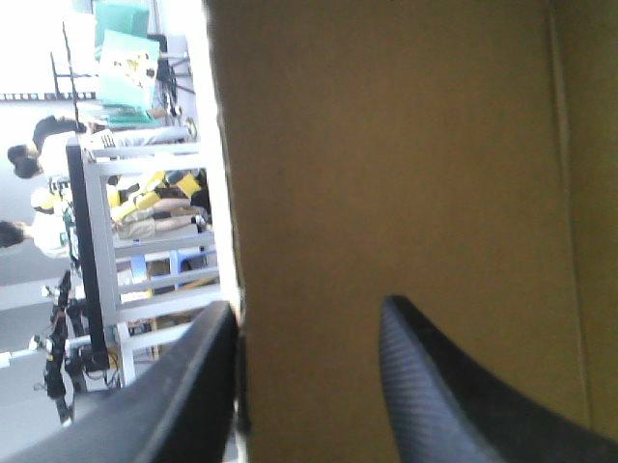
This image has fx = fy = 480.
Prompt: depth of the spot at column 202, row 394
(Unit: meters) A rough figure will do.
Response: 0.08

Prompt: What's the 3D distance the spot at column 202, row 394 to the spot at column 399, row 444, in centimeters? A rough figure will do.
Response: 5

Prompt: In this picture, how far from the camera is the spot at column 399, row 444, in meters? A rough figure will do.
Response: 0.10

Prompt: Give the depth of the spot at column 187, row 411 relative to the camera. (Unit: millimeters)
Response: 74

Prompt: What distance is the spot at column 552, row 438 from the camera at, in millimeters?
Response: 62

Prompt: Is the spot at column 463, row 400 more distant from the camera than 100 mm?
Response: no

